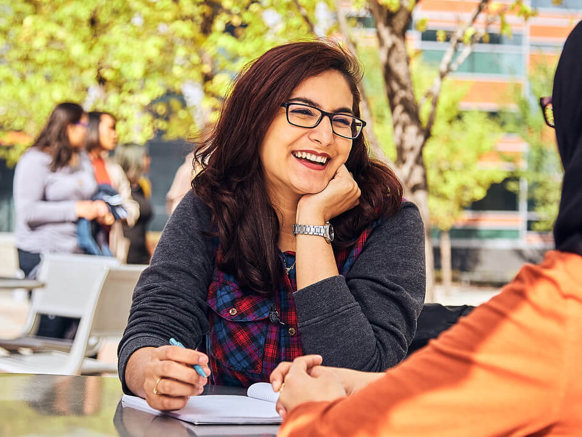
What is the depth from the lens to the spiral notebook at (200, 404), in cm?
172.0
